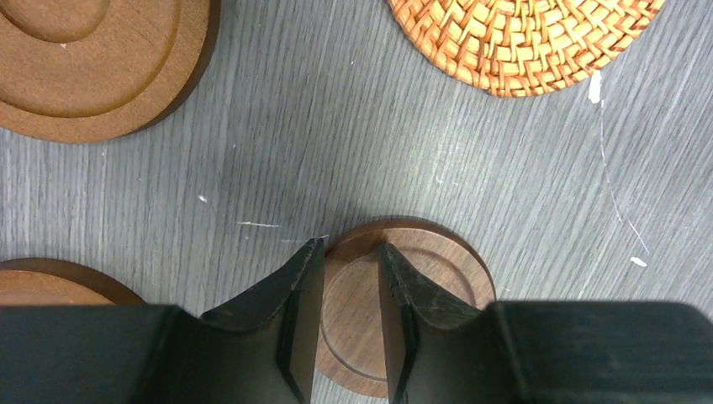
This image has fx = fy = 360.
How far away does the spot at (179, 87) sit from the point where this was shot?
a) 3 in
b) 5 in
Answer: b) 5 in
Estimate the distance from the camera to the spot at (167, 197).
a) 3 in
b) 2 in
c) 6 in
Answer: c) 6 in
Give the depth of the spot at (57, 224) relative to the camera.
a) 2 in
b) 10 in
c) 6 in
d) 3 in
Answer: c) 6 in
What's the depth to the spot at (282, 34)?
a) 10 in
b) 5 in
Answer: b) 5 in
